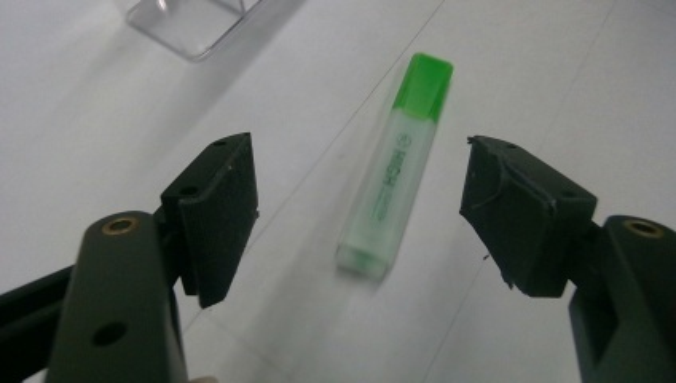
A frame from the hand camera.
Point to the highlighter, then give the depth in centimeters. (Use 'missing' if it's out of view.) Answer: x=396, y=168, 16 cm
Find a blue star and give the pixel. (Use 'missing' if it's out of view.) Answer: missing
